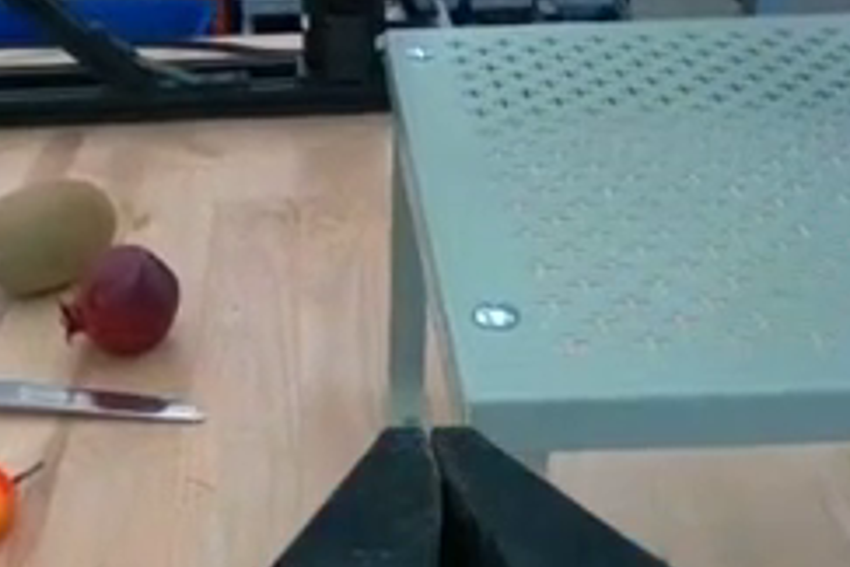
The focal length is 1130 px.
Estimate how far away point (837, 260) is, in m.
0.252
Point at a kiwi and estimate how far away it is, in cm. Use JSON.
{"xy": [47, 225], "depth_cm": 54.2}
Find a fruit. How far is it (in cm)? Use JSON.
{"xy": [124, 302], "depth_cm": 49.0}
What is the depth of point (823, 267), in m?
0.249
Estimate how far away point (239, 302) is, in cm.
54.7
